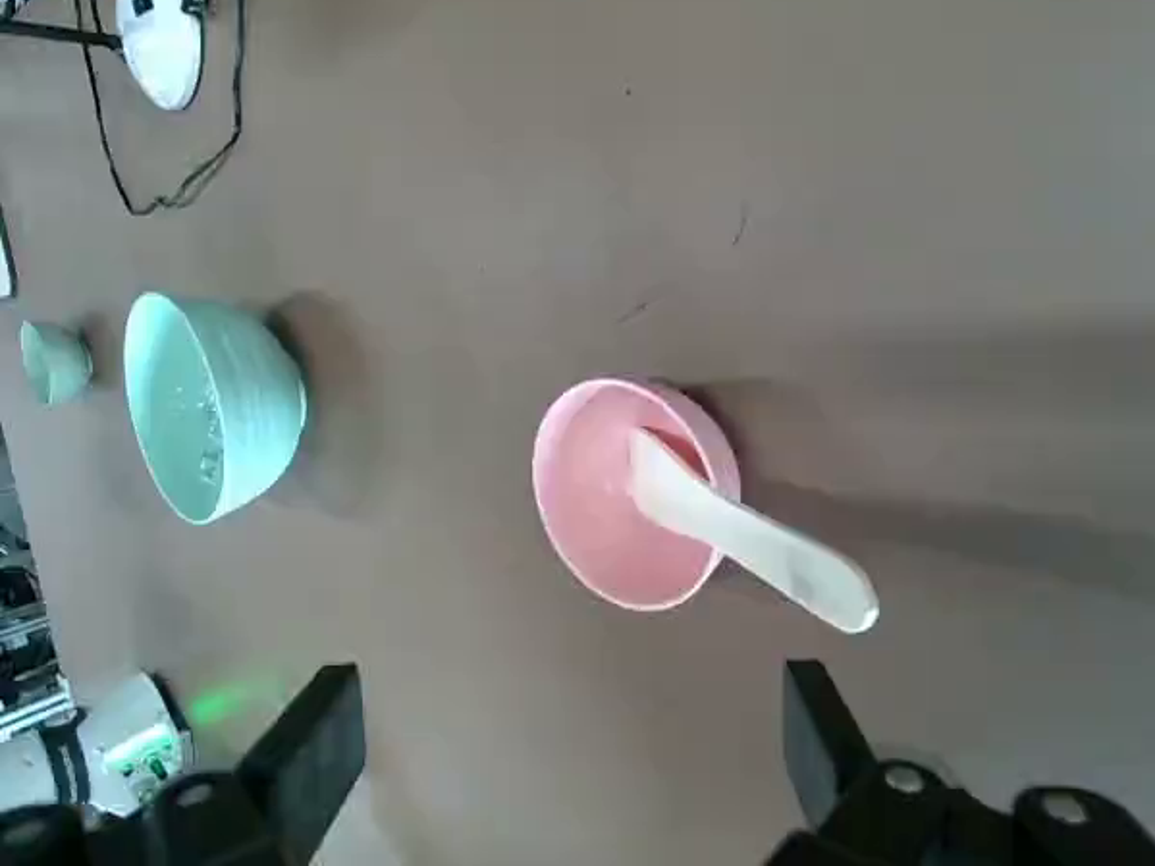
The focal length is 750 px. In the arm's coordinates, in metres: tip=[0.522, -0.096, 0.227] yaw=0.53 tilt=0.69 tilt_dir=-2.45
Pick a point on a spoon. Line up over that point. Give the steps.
Spoon: pixel (824, 581)
Spot straight below the gripper: (931, 440)
Error right in the picture ~ -0.002 m
Error up in the picture ~ -0.029 m
Picture right, in the arm's axes = (cos(yaw), sin(yaw)) = (cos(0.53), sin(0.53)) = (0.863, 0.506)
Picture up, in the arm's axes = (-sin(yaw), cos(yaw)) = (-0.506, 0.863)
Move = error right * picture right + error up * picture up = -0.002 * (0.863, 0.506) + (-0.029) * (-0.506, 0.863) = (0.013, -0.026) m
Goal = tip + move = (0.522, -0.096) + (0.013, -0.026) = (0.535, -0.122) m
Length of the move = sqrt(0.013**2 + (-0.026)**2) = 0.029 m
Lined up to begin with (within 0.02 m)? 0.029 >= 0.02, so no
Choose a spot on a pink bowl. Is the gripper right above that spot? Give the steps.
Pink bowl: pixel (644, 568)
Spot straight below the gripper: (931, 440)
Error right in the picture ~ -0.131 m
Error up in the picture ~ -0.085 m
Picture right, in the arm's axes = (cos(yaw), sin(yaw)) = (cos(0.53), sin(0.53)) = (0.863, 0.506)
Picture up, in the arm's axes = (-sin(yaw), cos(yaw)) = (-0.506, 0.863)
Move = error right * picture right + error up * picture up = -0.131 * (0.863, 0.506) + (-0.085) * (-0.506, 0.863) = (-0.070, -0.140) m
Goal = tip + move = (0.522, -0.096) + (-0.070, -0.140) = (0.452, -0.236) m
Length of the move = sqrt((-0.070)**2 + (-0.140)**2) = 0.157 m
Lined up (within 0.02 m)? 0.157 >= 0.02, so no
